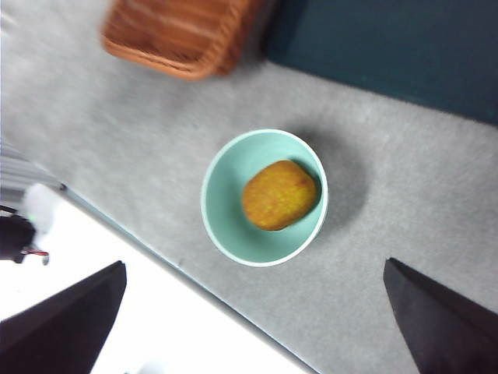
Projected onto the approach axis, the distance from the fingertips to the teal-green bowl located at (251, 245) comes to 7.2 in.
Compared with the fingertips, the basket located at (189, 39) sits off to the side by 3.2 in to the left.
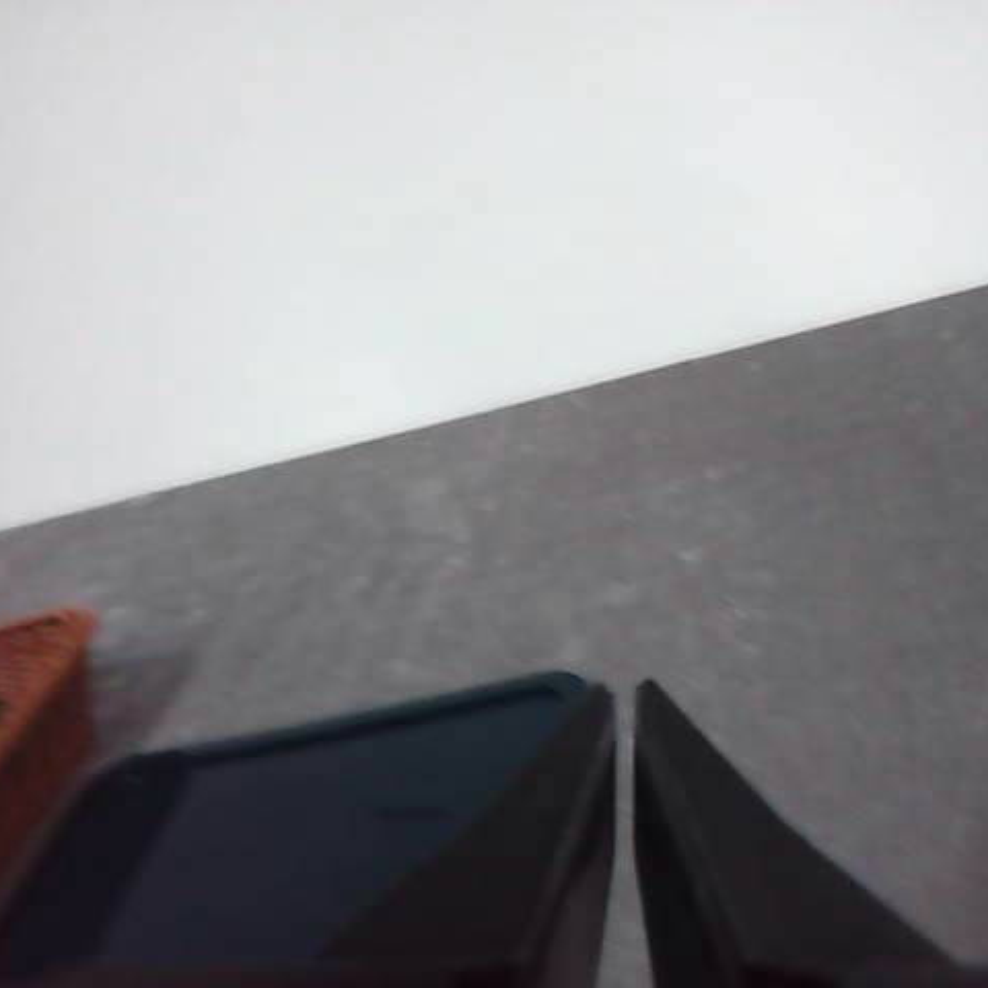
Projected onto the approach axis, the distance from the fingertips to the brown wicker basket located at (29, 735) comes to 10.8 in.
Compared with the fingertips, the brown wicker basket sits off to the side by 11.2 in to the left.
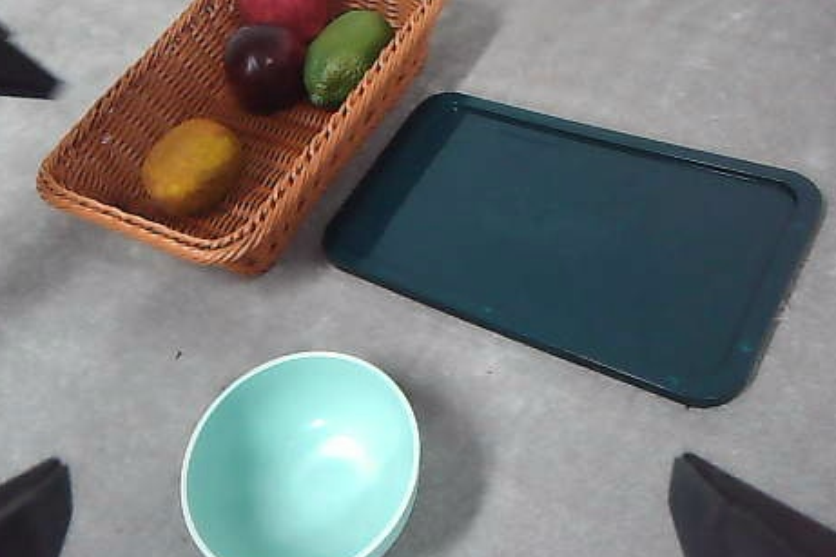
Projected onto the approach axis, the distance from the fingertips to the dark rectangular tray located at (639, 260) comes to 13.5 in.
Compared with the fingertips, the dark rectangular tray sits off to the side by 6.1 in to the right.
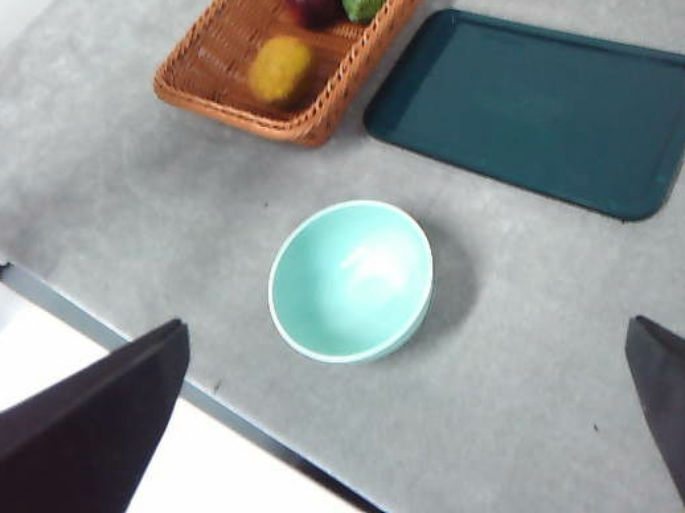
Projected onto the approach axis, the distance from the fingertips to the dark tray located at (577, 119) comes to 15.0 in.
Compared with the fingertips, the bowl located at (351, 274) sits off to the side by 1.8 in to the left.
